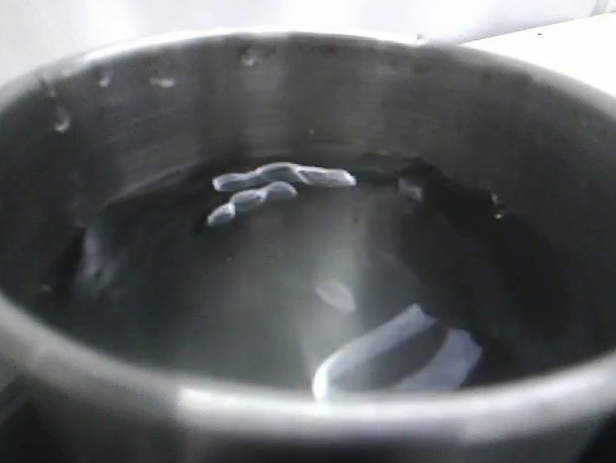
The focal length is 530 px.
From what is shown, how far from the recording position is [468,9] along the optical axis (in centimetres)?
57.6

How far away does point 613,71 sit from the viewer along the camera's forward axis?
0.52 meters

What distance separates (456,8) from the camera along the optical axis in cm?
56.6

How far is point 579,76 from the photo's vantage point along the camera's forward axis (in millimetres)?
505

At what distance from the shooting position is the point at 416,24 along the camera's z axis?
0.55 m

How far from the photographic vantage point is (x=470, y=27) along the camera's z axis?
59.2 cm

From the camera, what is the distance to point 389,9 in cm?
51.7

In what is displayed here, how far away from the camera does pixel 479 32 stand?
1.981 ft
